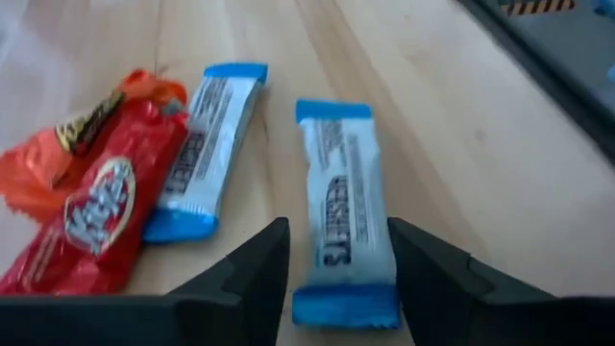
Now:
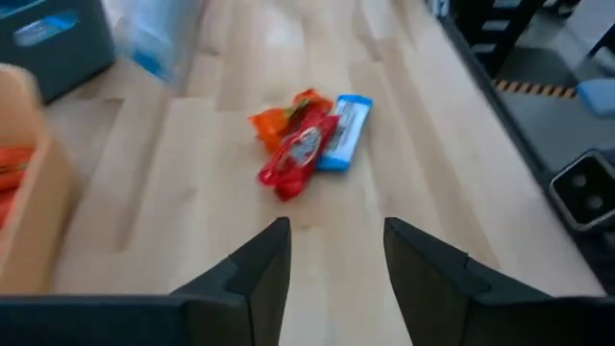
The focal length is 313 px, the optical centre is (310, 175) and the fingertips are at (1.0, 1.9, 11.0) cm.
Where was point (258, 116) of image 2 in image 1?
[8, 155]
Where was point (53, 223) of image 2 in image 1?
out of view
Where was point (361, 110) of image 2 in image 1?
[241, 90]
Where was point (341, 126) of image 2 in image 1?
[198, 132]
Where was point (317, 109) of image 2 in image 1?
[136, 111]
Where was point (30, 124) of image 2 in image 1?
out of view
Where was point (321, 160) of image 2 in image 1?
[155, 220]
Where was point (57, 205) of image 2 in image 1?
out of view
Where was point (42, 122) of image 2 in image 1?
out of view
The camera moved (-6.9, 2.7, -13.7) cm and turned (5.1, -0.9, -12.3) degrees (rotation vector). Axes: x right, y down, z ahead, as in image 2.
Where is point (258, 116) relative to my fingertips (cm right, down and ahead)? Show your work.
In image 1: (8, 155)
Lens distortion: small
Without the rotation = (8, 155) rotated by (-5.1, 0.9, 12.3) degrees = (28, 121)
Parallax in x = 28 - 258 = -230 px
Pixels from centre = 28 - 310 = -282 px
Depth = (focal length * move right - pixels from centre * move ahead) / parallax = (313 * (-6.9) - (-282) * (-13.7)) / (-230) = (-2159.7 - 3863.4) / (-230) = -6023.1 / (-230) = 26.2 cm
Right of the camera = (x - centre x) * depth / focal length = (258 - 310) * 26.2 / 313 = -4.4 cm
Down from the camera = (y - centre y) * depth / focal length = (116 - 175) * 26.2 / 313 = -4.9 cm
From the fingertips = (right, down, depth) - fingertips = (-4.4, -4.9, 26.2) - (1.0, 1.9, 11.0) = (-5.4, -6.8, 15.2) cm
Is that point where the fingertips would close? no
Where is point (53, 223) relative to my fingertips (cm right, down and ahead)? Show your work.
In image 1: out of view, so can't triangulate
Estimated depth ≈ 19.4 cm
Right of the camera ≈ -16.2 cm
Down from the camera ≈ 3.0 cm
From the fingertips = (right, down, depth) - fingertips = (-16.2, 3.0, 19.4) - (1.0, 1.9, 11.0) = (-17.2, 1.1, 8.4) cm
Is that point where the fingertips would close? no
